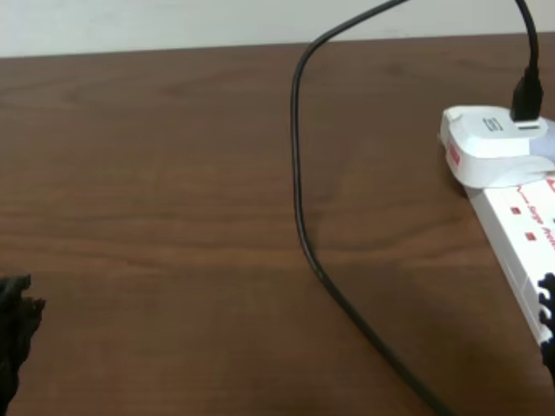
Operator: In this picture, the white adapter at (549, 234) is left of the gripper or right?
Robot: From what I can see, right.
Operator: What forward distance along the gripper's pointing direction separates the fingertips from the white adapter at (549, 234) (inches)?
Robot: Approximately 7.0 inches.
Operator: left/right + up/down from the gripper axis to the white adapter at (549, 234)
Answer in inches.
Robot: It's 6.1 inches to the right and 4.2 inches down.
